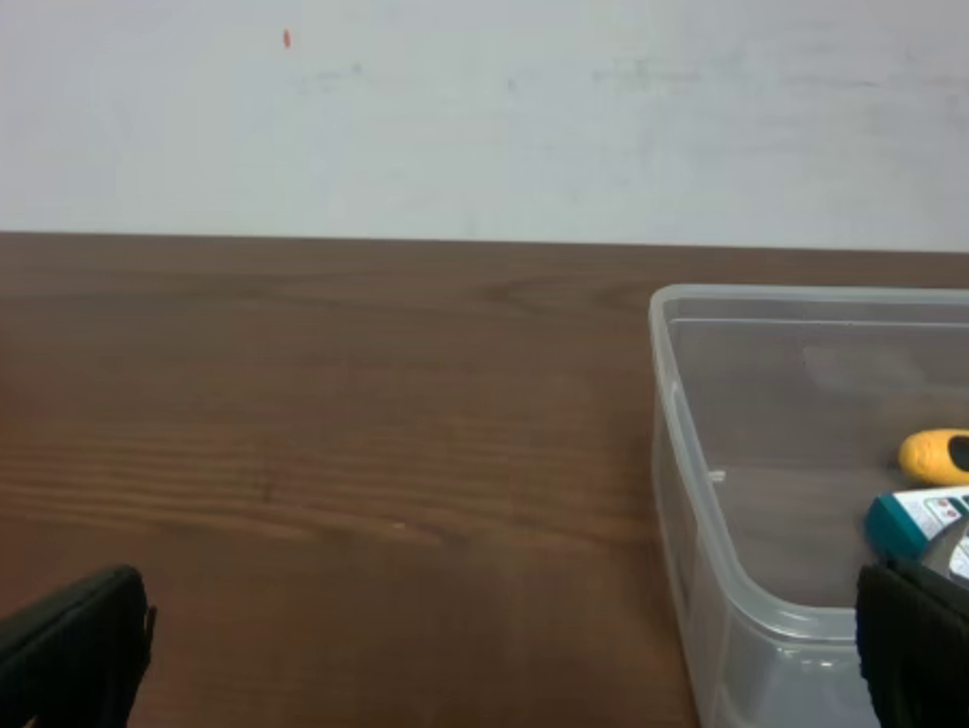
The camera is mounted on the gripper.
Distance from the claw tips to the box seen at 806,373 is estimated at 29.5 cm.
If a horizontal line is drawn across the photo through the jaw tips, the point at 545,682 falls below it.
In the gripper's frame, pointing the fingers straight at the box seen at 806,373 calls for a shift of 14.6 cm to the right and 9.4 cm down.
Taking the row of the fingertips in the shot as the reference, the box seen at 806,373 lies above it.
